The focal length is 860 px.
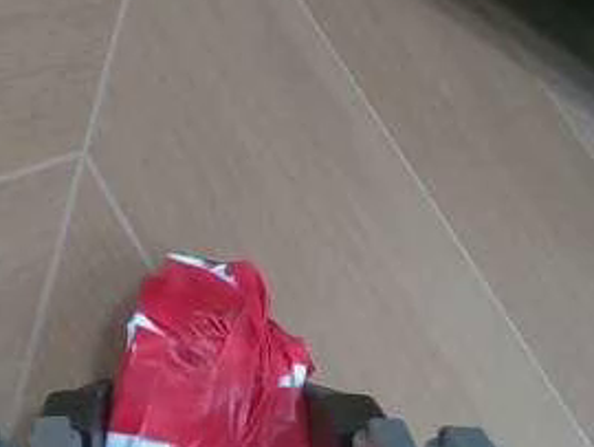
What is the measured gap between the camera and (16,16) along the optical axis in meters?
0.272

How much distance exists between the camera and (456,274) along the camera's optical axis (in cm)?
34.9

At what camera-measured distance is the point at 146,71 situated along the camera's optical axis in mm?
297

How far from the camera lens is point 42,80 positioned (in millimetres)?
269

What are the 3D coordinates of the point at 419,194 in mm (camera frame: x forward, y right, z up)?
(357, 47, 12)

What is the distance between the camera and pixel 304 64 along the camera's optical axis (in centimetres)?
35.0

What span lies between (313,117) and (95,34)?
0.093 meters

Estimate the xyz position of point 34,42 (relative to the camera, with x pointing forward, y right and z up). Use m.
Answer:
(0.273, -0.087, 0.060)

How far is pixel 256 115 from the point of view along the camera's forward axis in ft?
1.051

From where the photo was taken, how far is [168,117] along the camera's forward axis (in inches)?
11.60

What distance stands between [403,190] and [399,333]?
64mm

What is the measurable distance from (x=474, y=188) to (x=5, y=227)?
0.214 meters

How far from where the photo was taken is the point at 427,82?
39.8cm

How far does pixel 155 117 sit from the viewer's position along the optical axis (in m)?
0.291

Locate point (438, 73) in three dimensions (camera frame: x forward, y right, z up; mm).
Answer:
(407, 63, 69)

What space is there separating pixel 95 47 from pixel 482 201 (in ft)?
0.594
